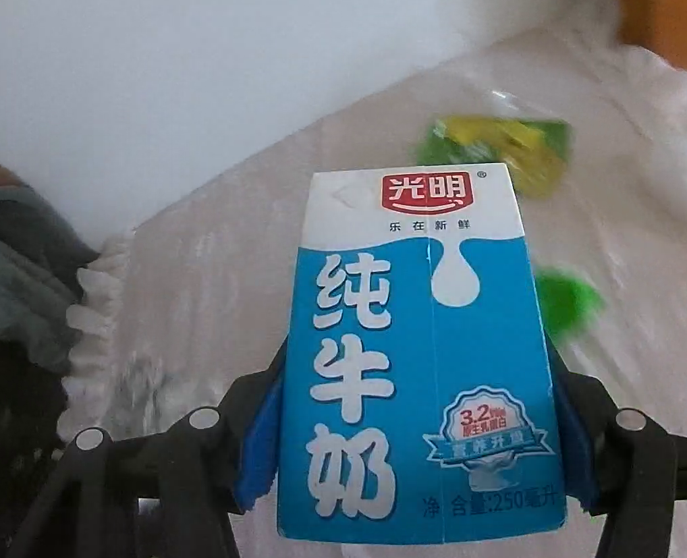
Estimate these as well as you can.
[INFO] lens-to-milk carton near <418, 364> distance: 9.3 cm
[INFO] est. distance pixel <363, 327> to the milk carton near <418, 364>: 1.6 cm
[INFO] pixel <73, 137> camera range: 39.0 cm
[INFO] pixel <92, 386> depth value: 39.3 cm
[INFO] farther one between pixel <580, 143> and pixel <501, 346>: Pixel <580, 143>
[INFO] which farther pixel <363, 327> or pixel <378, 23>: Pixel <378, 23>
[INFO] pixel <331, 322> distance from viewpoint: 10.3 cm
